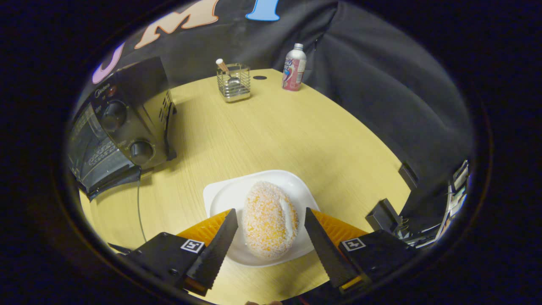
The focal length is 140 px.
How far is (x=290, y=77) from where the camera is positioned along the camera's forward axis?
35.2 cm

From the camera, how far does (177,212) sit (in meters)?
0.153

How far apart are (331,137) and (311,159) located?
0.087m

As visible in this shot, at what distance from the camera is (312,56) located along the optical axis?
0.581 m

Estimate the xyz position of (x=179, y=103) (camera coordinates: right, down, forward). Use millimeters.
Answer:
(-297, -198, 329)

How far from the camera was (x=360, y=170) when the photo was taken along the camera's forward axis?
228mm

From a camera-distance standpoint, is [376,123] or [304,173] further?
[376,123]

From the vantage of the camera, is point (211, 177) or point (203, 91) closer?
point (211, 177)

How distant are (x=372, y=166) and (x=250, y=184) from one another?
0.243 m

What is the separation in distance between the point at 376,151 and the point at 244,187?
0.299m

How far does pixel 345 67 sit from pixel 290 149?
23.93 inches

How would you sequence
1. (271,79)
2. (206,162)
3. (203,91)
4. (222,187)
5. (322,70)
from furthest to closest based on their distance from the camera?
1. (322,70)
2. (271,79)
3. (203,91)
4. (206,162)
5. (222,187)

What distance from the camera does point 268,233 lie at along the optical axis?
0.366 ft

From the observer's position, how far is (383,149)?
0.891ft

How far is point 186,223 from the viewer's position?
0.475 ft

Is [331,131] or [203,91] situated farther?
[203,91]

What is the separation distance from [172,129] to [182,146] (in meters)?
0.085

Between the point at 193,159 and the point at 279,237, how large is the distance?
0.650 feet

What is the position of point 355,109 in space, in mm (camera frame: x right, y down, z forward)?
(400, -276, 565)

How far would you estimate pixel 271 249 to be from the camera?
4.08 inches

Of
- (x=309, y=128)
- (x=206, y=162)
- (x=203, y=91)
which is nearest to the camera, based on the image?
(x=206, y=162)

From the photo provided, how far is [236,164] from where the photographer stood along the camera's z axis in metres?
0.218

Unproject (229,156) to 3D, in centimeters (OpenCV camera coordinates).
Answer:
(-7.6, -0.4, 22.7)
